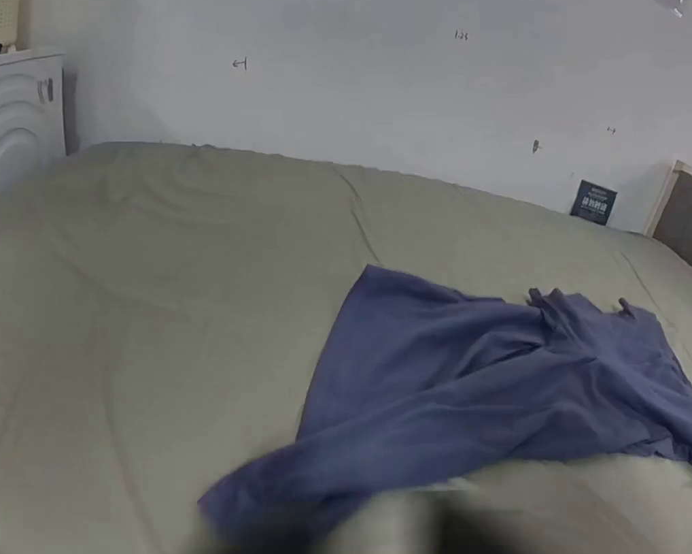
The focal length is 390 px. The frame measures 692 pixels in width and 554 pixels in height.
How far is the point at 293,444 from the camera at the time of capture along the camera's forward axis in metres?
0.277

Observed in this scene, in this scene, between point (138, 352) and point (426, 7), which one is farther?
point (426, 7)

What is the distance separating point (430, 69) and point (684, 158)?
106.0 centimetres

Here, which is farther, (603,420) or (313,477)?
(603,420)

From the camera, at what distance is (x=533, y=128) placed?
113.1 cm

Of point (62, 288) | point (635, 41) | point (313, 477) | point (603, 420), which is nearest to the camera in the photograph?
point (313, 477)

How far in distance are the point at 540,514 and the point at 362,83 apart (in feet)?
3.817

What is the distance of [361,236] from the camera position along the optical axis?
64.9 centimetres

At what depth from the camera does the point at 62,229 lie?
0.538 meters

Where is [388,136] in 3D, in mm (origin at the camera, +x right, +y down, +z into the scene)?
(128, -447, 1175)

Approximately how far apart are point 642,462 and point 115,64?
1628mm

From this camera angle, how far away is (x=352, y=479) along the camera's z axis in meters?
0.256

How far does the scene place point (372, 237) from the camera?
25.57 inches

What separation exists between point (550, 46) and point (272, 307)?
1200 millimetres

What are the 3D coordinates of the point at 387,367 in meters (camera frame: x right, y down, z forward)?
(0.041, 0.089, 0.370)

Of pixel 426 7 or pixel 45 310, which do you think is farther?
pixel 426 7

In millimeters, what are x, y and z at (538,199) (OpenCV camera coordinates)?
(675, -291, 1251)

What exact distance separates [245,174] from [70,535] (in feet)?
2.640

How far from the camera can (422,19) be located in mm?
992

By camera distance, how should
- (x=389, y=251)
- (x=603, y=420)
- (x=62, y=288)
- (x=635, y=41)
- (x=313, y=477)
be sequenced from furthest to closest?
1. (x=635, y=41)
2. (x=389, y=251)
3. (x=62, y=288)
4. (x=603, y=420)
5. (x=313, y=477)

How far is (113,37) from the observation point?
3.297 feet

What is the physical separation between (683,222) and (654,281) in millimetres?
518

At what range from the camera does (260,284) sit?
1.558 feet
